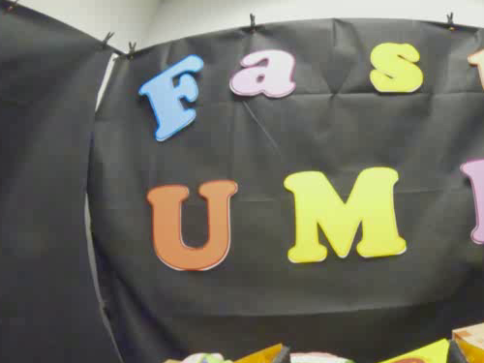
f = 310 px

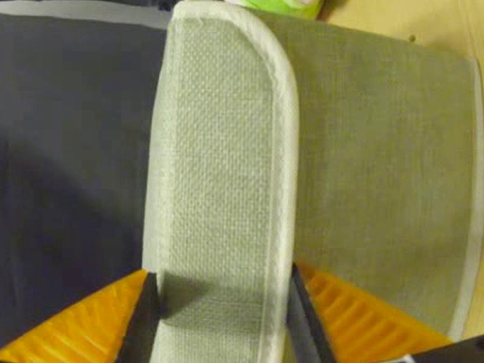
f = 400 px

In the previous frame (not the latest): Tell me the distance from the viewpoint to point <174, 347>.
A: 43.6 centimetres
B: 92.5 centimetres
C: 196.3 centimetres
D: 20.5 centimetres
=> B
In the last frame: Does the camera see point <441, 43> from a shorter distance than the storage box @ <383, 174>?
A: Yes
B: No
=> B
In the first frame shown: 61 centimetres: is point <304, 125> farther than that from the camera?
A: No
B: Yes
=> B
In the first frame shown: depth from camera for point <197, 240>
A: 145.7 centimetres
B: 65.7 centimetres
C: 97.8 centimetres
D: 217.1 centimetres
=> C
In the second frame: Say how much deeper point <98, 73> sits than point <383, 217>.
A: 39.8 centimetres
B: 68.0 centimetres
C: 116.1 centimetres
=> B
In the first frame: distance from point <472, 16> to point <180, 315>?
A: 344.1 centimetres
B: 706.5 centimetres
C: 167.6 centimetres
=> C
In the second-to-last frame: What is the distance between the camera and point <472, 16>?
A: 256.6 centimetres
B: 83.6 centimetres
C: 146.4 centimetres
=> B
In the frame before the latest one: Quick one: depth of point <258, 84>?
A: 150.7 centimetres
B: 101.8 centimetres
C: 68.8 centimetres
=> B
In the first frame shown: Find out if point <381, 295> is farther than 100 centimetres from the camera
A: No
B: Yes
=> A
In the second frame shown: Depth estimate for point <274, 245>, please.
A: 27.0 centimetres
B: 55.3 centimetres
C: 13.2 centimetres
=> C
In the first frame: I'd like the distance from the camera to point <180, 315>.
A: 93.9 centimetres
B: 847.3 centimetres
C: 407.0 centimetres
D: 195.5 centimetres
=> A
